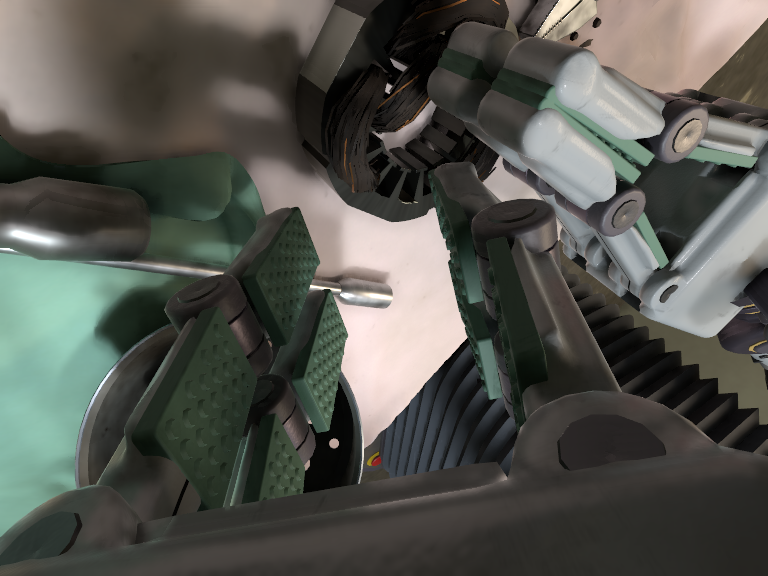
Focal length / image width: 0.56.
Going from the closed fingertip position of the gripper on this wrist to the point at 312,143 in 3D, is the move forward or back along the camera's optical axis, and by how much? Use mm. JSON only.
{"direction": "forward", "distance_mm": 40}

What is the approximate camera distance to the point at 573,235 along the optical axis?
0.601 ft

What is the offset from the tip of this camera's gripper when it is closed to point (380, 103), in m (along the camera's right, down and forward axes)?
(-0.001, -0.068, 0.035)

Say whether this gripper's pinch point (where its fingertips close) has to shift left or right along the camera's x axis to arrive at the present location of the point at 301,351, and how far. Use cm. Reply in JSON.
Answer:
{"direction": "left", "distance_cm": 2.2}

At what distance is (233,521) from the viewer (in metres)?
0.045

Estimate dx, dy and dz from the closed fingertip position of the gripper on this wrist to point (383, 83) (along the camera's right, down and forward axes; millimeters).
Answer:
(0, -69, 19)

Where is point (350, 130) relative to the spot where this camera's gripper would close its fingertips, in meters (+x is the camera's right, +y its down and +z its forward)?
(-0.011, -0.052, 0.017)

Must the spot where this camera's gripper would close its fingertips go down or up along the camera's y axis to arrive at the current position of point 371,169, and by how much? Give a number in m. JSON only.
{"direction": "up", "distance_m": 0.047}

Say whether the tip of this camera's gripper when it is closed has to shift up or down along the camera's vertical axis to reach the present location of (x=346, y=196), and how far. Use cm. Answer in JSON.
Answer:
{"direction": "up", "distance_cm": 3.7}

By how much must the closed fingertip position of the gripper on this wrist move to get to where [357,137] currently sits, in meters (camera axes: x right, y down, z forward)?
(-0.009, -0.050, 0.017)

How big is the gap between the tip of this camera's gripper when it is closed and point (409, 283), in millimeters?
154

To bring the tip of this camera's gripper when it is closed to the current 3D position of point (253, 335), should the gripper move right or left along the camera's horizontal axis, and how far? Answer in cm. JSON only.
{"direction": "left", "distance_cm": 2.9}

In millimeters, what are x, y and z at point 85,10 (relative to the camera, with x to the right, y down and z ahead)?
(-83, -77, 123)

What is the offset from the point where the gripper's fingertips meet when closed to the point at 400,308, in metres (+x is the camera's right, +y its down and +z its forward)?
(0.011, 0.014, 0.165)

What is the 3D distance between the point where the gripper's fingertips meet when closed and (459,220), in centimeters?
4.3

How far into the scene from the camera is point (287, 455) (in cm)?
9.9

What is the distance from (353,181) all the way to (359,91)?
0.099ft

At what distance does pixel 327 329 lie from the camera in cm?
13.7

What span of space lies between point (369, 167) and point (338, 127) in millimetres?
31
